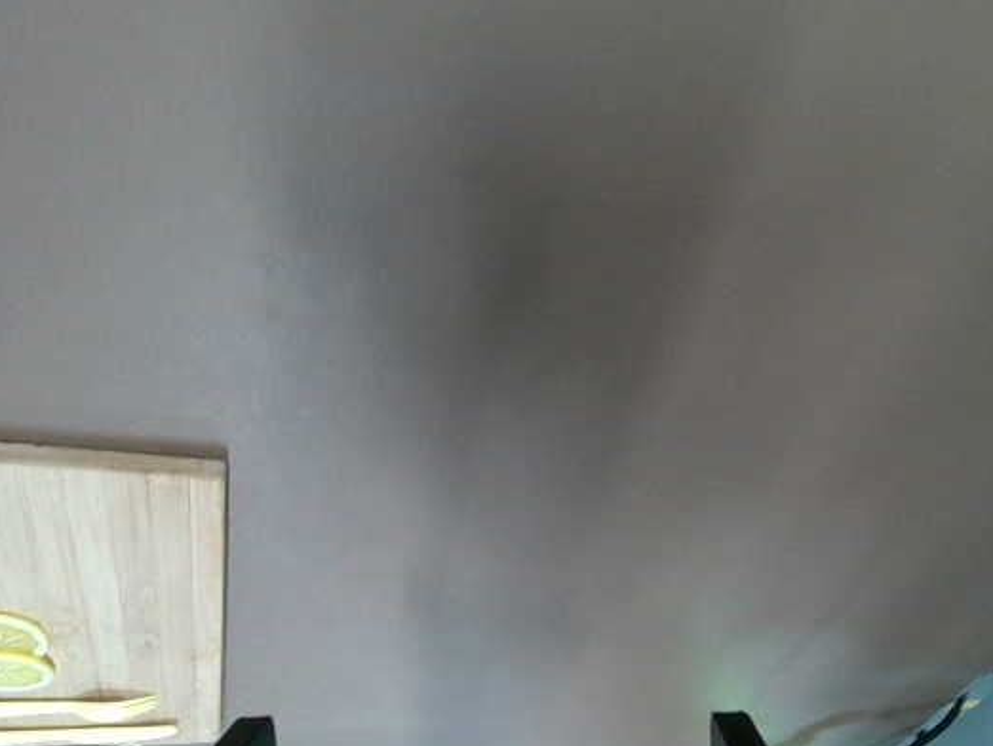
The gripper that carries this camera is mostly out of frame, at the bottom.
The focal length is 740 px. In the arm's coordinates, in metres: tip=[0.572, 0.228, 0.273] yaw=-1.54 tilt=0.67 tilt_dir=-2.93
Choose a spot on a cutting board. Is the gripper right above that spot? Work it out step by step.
Cutting board: pixel (97, 545)
Spot straight below the gripper: (432, 186)
Offset right in the picture ≈ -0.233 m
Offset up in the picture ≈ -0.202 m
Picture right, in the arm's axes = (cos(yaw), sin(yaw)) = (cos(-1.54), sin(-1.54)) = (0.031, -1.000)
Picture up, in the arm's axes = (-sin(yaw), cos(yaw)) = (1.000, 0.031)
Move = offset right · picture right + offset up · picture up = -0.233 · (0.031, -1.000) + (-0.202) · (1.000, 0.031) = (-0.209, 0.227) m
Goal = tip + move = (0.572, 0.228) + (-0.209, 0.227) = (0.363, 0.455) m
Distance to move = √((-0.209)² + 0.227²) = 0.309 m
Lined up (within 0.02 m)? 0.309 ≥ 0.02, so no
